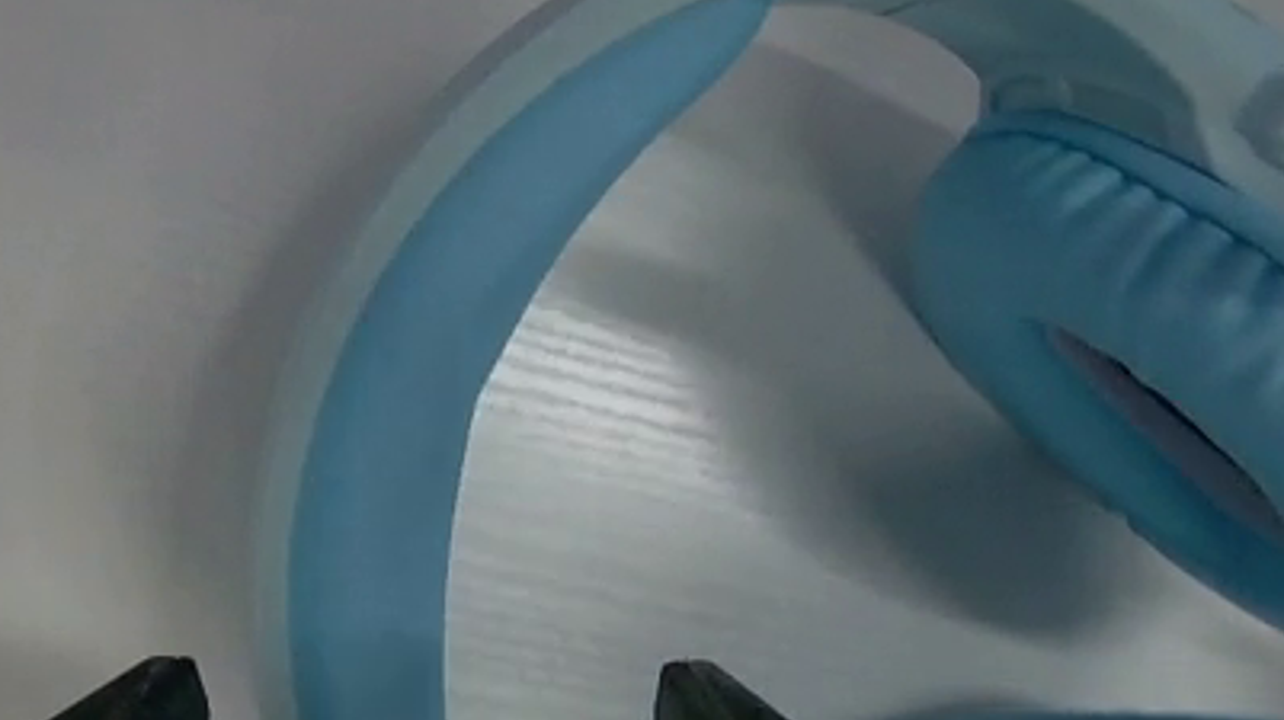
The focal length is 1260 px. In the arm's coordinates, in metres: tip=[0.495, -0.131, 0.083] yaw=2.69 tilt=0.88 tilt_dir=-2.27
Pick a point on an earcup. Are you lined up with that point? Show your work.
Earcup: pixel (1208, 360)
Where the gripper would land if lowered straight down: (379, 656)
Gap right in the picture: about 0.103 m
Gap up in the picture: about 0.039 m
Picture right, in the arm's axes = (cos(yaw), sin(yaw)) = (cos(2.69), sin(2.69)) = (-0.900, 0.436)
Picture up, in the arm's axes = (-sin(yaw), cos(yaw)) = (-0.436, -0.900)
Move = gap right * picture right + gap up * picture up = 0.103 * (-0.900, 0.436) + 0.039 * (-0.436, -0.900) = (-0.110, 0.010) m
New position = tip + move = (0.495, -0.131) + (-0.110, 0.010) = (0.385, -0.121) m
Length of the move = sqrt((-0.110)^2 + 0.010^2) = 0.110 m
Lined up (within 0.02 m)? 0.110 >= 0.02, so no
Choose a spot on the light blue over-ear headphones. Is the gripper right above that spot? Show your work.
Light blue over-ear headphones: pixel (1202, 264)
Where the gripper would land if lowered straight down: (379, 656)
Gap right in the picture: about 0.101 m
Gap up in the picture: about 0.051 m
Picture right, in the arm's axes = (cos(yaw), sin(yaw)) = (cos(2.69), sin(2.69)) = (-0.900, 0.436)
Picture up, in the arm's axes = (-sin(yaw), cos(yaw)) = (-0.436, -0.900)
Move = gap right * picture right + gap up * picture up = 0.101 * (-0.900, 0.436) + 0.051 * (-0.436, -0.900) = (-0.113, -0.002) m
New position = tip + move = (0.495, -0.131) + (-0.113, -0.002) = (0.382, -0.133) m
Length of the move = sqrt((-0.113)^2 + (-0.002)^2) = 0.113 m
Lined up (within 0.02 m)? 0.113 >= 0.02, so no
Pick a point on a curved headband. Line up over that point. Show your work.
Curved headband: pixel (1064, 17)
Where the gripper would land if lowered straight down: (379, 656)
Gap right in the picture: about 0.084 m
Gap up in the picture: about 0.083 m
Picture right, in the arm's axes = (cos(yaw), sin(yaw)) = (cos(2.69), sin(2.69)) = (-0.900, 0.436)
Picture up, in the arm's axes = (-sin(yaw), cos(yaw)) = (-0.436, -0.900)
Move = gap right * picture right + gap up * picture up = 0.084 * (-0.900, 0.436) + 0.083 * (-0.436, -0.900) = (-0.112, -0.038) m
New position = tip + move = (0.495, -0.131) + (-0.112, -0.038) = (0.383, -0.169) m
Length of the move = sqrt((-0.112)^2 + (-0.038)^2) = 0.118 m
Lined up before the move (within 0.02 m)? 0.118 >= 0.02, so no
